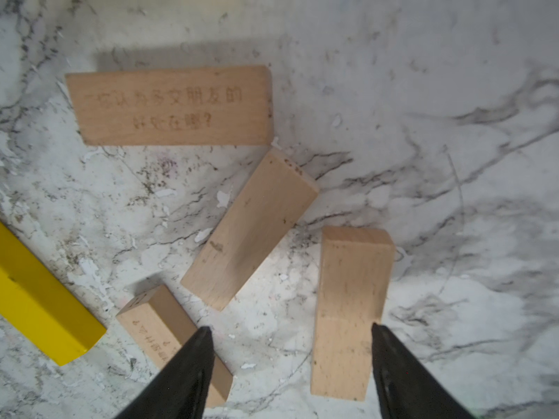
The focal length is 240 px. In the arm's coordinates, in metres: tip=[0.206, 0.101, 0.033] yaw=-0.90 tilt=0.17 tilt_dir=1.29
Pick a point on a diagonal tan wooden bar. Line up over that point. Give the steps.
Diagonal tan wooden bar: pixel (249, 232)
Spot straight below the gripper: (293, 290)
Error right in the picture ~ -0.018 m
Error up in the picture ~ 0.037 m
Picture right, in the arm's axes = (cos(yaw), sin(yaw)) = (cos(-0.90), sin(-0.90)) = (0.622, -0.783)
Picture up, in the arm's axes = (-sin(yaw), cos(yaw)) = (0.783, 0.622)
Move = error right * picture right + error up * picture up = -0.018 * (0.622, -0.783) + 0.037 * (0.783, 0.622) = (0.018, 0.037) m
Goal = tip + move = (0.206, 0.101) + (0.018, 0.037) = (0.224, 0.138) m
Length of the move = sqrt(0.018**2 + 0.037**2) = 0.041 m
Lined up already (within 0.02 m)? 0.041 >= 0.02, so no
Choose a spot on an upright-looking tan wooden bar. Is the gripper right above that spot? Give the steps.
Upright-looking tan wooden bar: pixel (351, 308)
Spot straight below the gripper: (293, 290)
Error right in the picture ~ 0.027 m
Error up in the picture ~ 0.004 m
Picture right, in the arm's axes = (cos(yaw), sin(yaw)) = (cos(-0.90), sin(-0.90)) = (0.622, -0.783)
Picture up, in the arm's axes = (-sin(yaw), cos(yaw)) = (0.783, 0.622)
Move = error right * picture right + error up * picture up = 0.027 * (0.622, -0.783) + 0.004 * (0.783, 0.622) = (0.020, -0.019) m
Goal = tip + move = (0.206, 0.101) + (0.020, -0.019) = (0.226, 0.082) m
Length of the move = sqrt(0.020**2 + (-0.019)**2) = 0.028 m
Lined up (within 0.02 m)? 0.028 >= 0.02, so no
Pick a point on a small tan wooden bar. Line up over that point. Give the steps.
Small tan wooden bar: pixel (169, 338)
Spot straight below the gripper: (293, 290)
Error right in the picture ~ -0.065 m
Error up in the picture ~ -0.025 m
Picture right, in the arm's axes = (cos(yaw), sin(yaw)) = (cos(-0.90), sin(-0.90)) = (0.622, -0.783)
Picture up, in the arm's axes = (-sin(yaw), cos(yaw)) = (0.783, 0.622)
Move = error right * picture right + error up * picture up = -0.065 * (0.622, -0.783) + (-0.025) * (0.783, 0.622) = (-0.060, 0.035) m
Goal = tip + move = (0.206, 0.101) + (-0.060, 0.035) = (0.146, 0.136) m
Length of the move = sqrt((-0.060)**2 + 0.035**2) = 0.069 m
Lined up already (within 0.02 m)? 0.069 >= 0.02, so no
